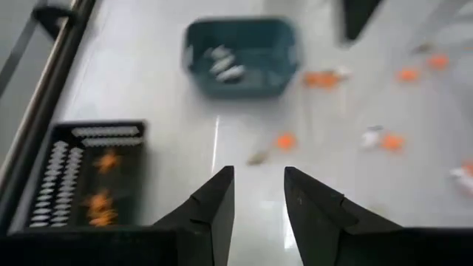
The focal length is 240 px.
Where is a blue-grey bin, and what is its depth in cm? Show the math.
Location: (240, 56)
Endpoints: (240, 18), (240, 98)
Span in the image = 98 - 18 = 80 px
Real span: about 11.4 cm
Depth = focal length * real span / span in the image = 240 * 11.4 / 80 = 34.2 cm
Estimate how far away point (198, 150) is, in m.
0.322
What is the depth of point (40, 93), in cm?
33.9
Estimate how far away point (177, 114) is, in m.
0.343
